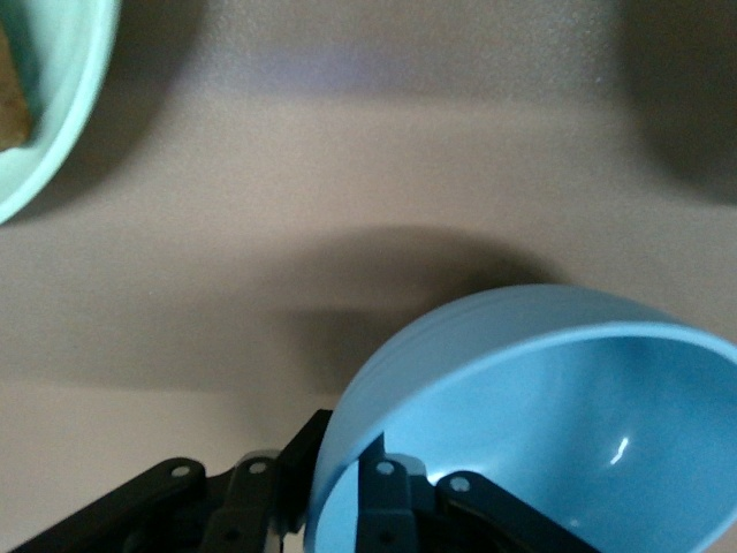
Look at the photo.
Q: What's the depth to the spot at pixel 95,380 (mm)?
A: 176 millimeters
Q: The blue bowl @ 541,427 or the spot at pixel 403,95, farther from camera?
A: the blue bowl @ 541,427
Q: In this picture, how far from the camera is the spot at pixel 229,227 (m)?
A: 0.142 meters
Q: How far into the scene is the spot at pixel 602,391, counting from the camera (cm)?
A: 17.0 centimeters
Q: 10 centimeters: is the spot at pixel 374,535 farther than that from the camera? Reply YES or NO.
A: NO
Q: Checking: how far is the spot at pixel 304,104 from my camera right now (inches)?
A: 4.8 inches
